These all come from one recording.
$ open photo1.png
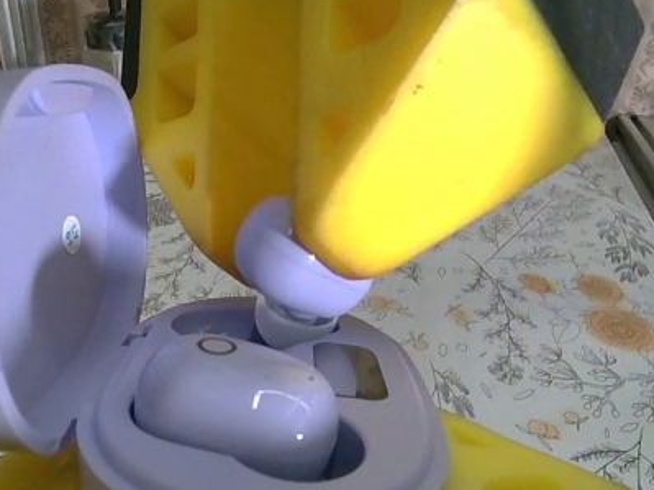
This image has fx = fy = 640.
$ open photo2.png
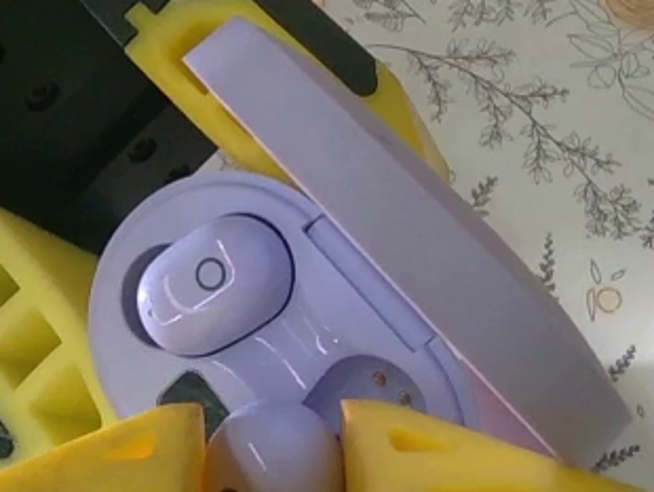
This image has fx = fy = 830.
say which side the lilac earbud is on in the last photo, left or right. left
